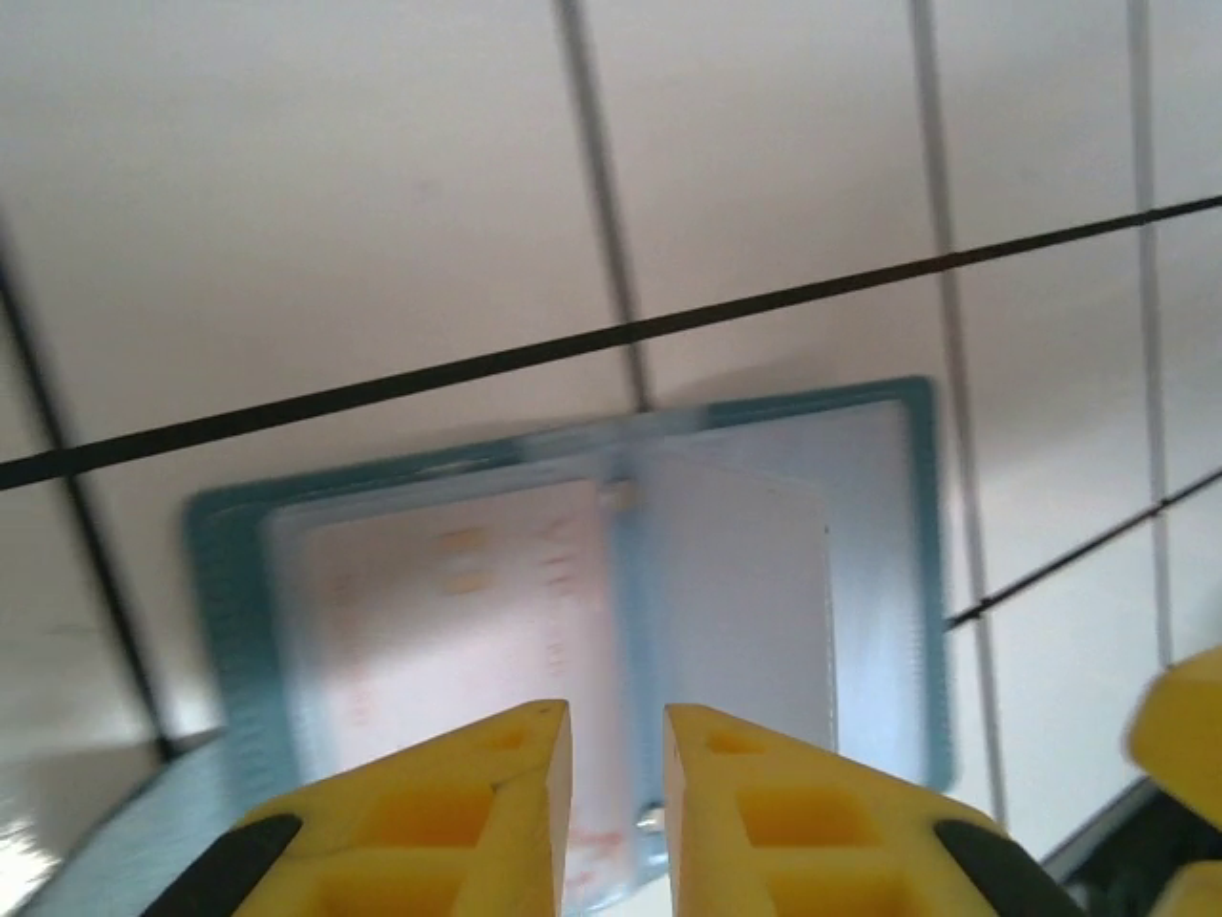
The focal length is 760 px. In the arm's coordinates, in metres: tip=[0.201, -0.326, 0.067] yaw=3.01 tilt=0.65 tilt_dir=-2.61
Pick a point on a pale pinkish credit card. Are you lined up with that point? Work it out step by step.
Pale pinkish credit card: pixel (440, 612)
Going straight down, the gripper lands at: (467, 626)
Offset right in the image ~ -0.004 m
Offset up in the image ~ 0.003 m
Image right, in the arm's axes = (cos(yaw), sin(yaw)) = (cos(3.01), sin(3.01)) = (-0.991, 0.131)
Image up, in the arm's axes = (-sin(yaw), cos(yaw)) = (-0.131, -0.991)
Move = offset right * image right + offset up * image up = -0.004 * (-0.991, 0.131) + 0.003 * (-0.131, -0.991) = (0.004, -0.003) m
New position = tip + move = (0.201, -0.326) + (0.004, -0.003) = (0.205, -0.329) m
Length of the move = sqrt(0.004**2 + (-0.003)**2) = 0.005 m
Lined up (within 0.02 m)? 0.005 < 0.02, so yes
